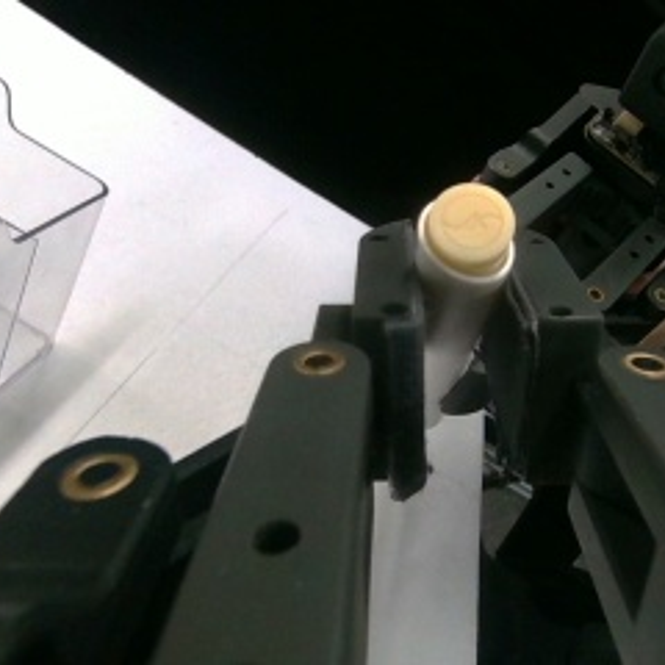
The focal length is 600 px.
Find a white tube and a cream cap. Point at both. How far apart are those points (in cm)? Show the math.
White tube: pixel (464, 256), depth ≈ 9.2 cm
Cream cap: pixel (469, 220), depth ≈ 9.4 cm
Offset across the image ≈ 0.6 cm
Depth offset = 9.4 − 9.2 = 0.2 cm
Straight-line distance = √(offset across the image² + depth offset²) = √(0.6² + 0.2²) = 0.6 cm
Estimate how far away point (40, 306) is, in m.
0.231
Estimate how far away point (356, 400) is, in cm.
7.4
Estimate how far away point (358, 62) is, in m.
0.991
